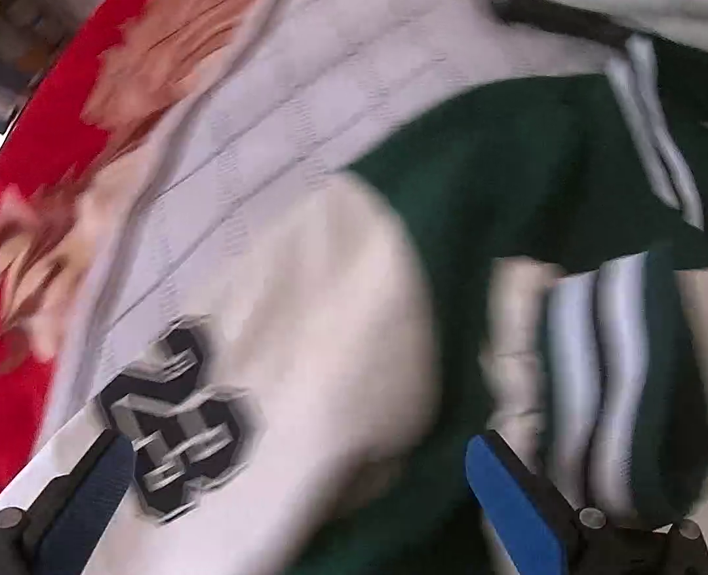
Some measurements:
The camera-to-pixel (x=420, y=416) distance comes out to 16.6 cm.
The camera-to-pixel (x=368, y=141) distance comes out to 22.9 cm.
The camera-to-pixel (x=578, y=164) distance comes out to 19.1 cm.
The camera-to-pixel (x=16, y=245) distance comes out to 29.1 cm.
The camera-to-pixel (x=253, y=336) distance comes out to 20.5 cm.
